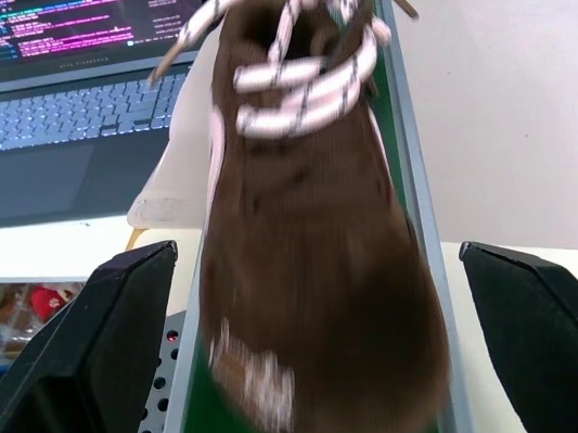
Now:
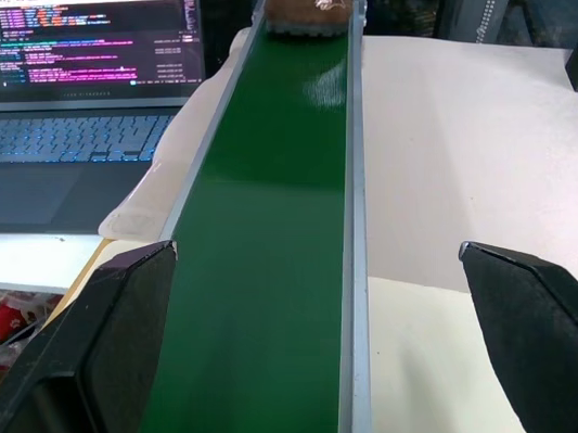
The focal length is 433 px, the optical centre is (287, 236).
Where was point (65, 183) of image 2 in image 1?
[80, 164]
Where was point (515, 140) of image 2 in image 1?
[565, 59]
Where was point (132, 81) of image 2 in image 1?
[129, 42]
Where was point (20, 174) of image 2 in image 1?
[31, 159]
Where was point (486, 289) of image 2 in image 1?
on the gripper
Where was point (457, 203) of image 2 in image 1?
[507, 142]
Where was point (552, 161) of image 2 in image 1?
out of view
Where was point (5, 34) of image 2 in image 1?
out of view
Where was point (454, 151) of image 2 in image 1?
[497, 81]
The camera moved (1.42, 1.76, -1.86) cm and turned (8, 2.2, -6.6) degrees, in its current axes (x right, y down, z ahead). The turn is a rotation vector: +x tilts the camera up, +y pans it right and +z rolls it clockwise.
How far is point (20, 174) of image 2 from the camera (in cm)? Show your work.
Same point in image 1: (31, 159)
Lens distortion: small
Corrected for the turn = (31, 159) rotated by (-8, -2.2, 6.6) degrees = (21, 189)
Disparity in y = 189 - 174 = 15 px
Pixels from centre = 189 - 236 = -47 px
Depth = (focal length * move down - pixels from centre * move ahead) / disparity = (433 * 1.76 - (-47) * (-1.86)) / 15 = (762.08 - 87.42) / 15 = 674.66 / 15 = 45.0 cm
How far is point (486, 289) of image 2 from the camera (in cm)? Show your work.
Same point in image 1: it moves with the camera, so can't triangulate
Depth by eye: about 9.6 cm
